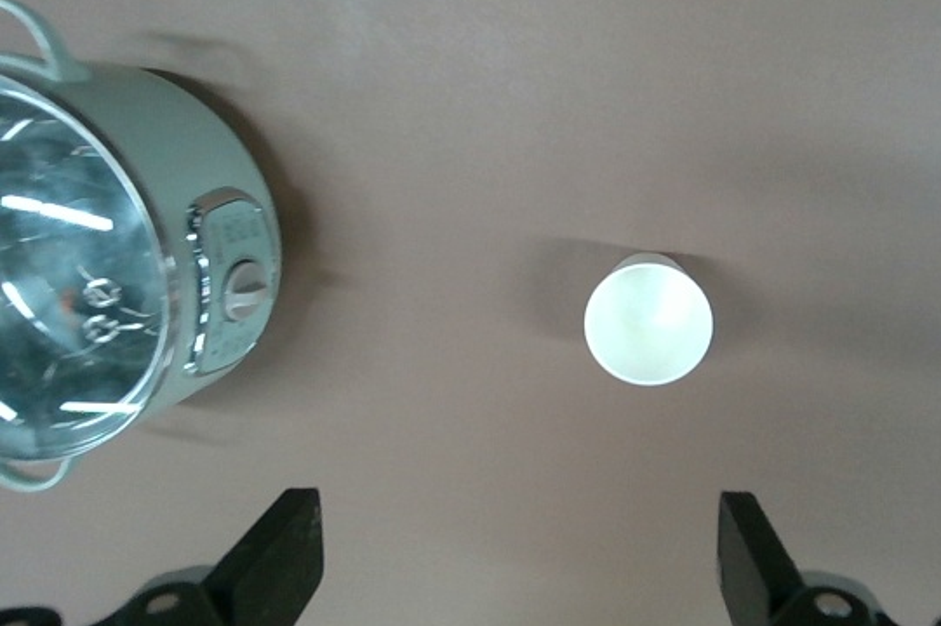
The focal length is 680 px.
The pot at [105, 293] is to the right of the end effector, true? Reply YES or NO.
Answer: NO
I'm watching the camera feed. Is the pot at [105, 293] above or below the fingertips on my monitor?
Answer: above
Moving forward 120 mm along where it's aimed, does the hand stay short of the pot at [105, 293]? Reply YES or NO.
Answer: YES
